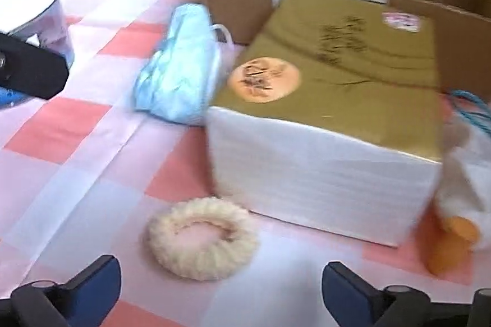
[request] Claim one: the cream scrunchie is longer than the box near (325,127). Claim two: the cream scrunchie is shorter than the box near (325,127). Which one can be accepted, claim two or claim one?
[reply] claim two
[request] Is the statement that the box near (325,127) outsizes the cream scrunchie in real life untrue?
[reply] no
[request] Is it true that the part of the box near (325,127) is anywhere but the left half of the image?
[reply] yes
